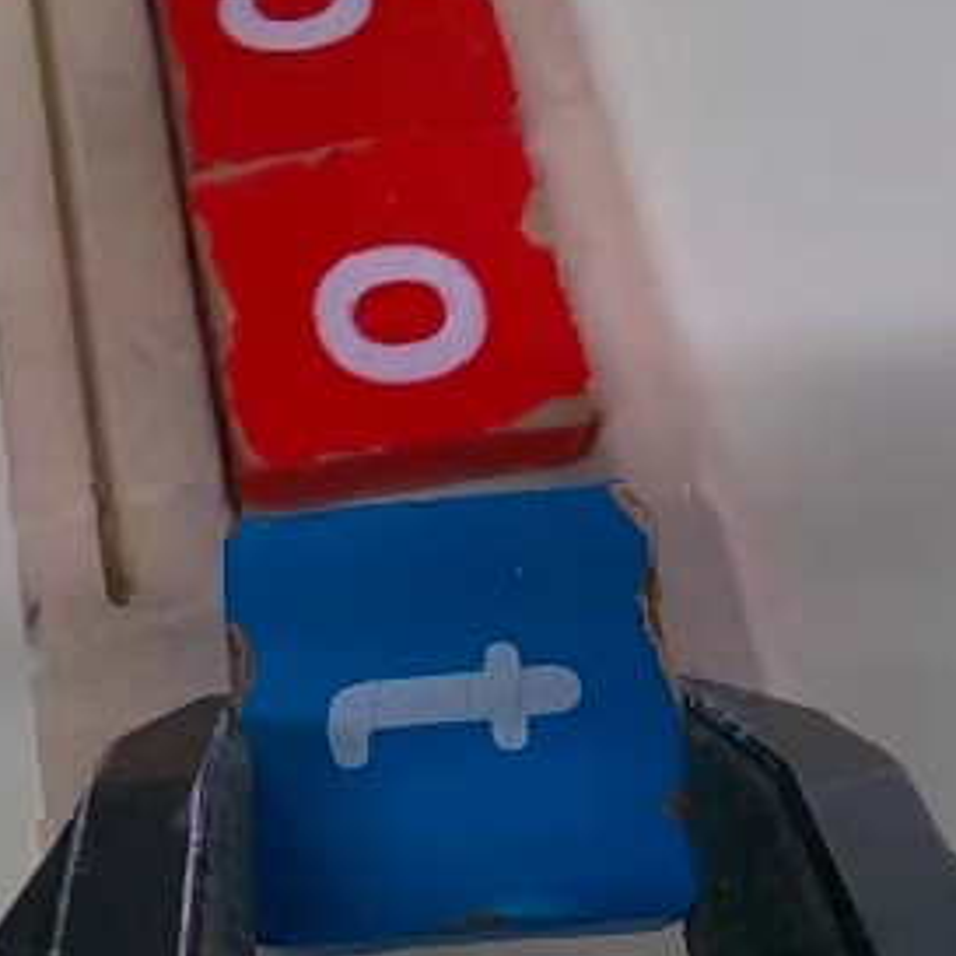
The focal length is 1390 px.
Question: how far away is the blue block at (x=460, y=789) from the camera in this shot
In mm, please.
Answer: 94 millimetres.

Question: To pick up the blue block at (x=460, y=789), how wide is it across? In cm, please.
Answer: 3.0 centimetres.

